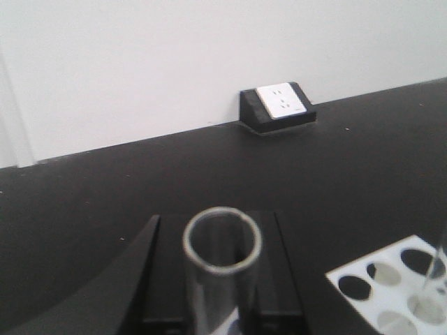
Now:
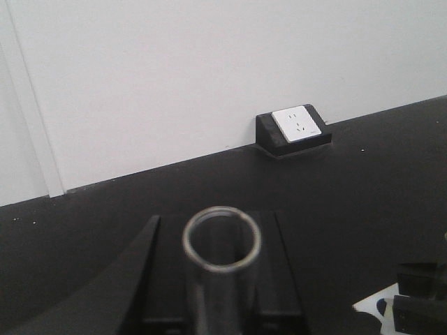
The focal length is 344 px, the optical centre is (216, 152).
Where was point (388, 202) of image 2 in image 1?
[372, 178]
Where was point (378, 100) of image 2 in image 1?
[364, 81]
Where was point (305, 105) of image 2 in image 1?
[290, 83]
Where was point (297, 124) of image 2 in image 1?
[282, 101]
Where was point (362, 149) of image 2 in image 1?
[347, 128]
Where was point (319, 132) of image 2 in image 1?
[304, 109]
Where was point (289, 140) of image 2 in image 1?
[273, 117]
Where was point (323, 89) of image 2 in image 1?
[309, 67]
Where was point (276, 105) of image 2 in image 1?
[261, 81]
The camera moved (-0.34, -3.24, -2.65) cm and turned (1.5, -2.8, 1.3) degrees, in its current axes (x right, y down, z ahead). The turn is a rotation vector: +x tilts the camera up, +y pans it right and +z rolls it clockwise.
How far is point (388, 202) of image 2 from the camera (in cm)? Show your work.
In image 1: (372, 178)
Lens distortion: small
Without the rotation = (372, 178) rotated by (-1.5, 2.8, -1.3) degrees = (394, 184)
Shift in y = 184 - 202 = -18 px
Pixels from centre = 184 - 152 = 32 px
Depth = (focal length * move down - pixels from centre * move ahead) / shift = (344 * (-3.24) - 32 * (-2.65)) / (-18) = (-1114.56 - (-84.8)) / (-18) = -1029.76 / (-18) = 57.2 cm
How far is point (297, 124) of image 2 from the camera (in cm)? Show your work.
In image 1: (282, 101)
Lens distortion: small
Without the rotation = (282, 101) rotated by (-1.5, 2.8, -1.3) degrees = (298, 108)
Shift in y = 108 - 124 = -16 px
Pixels from centre = 108 - 152 = -44 px
Depth = (focal length * move down - pixels from centre * move ahead) / shift = (344 * (-3.24) - (-44) * (-2.65)) / (-16) = (-1114.56 - 116.6) / (-16) = -1231.16 / (-16) = 76.9 cm
